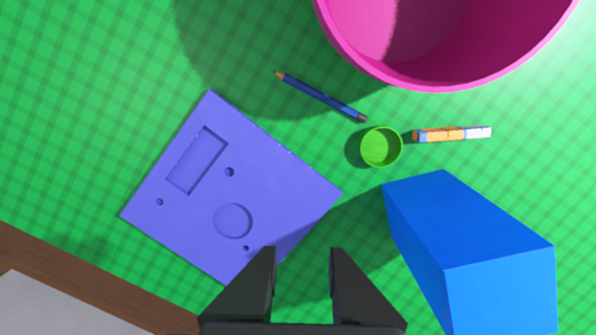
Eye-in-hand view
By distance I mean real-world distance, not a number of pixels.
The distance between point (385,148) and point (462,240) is 13.6 cm.
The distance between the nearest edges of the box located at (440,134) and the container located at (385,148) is 1.5 cm.
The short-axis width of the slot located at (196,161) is 3.1 cm.
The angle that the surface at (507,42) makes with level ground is 87°.
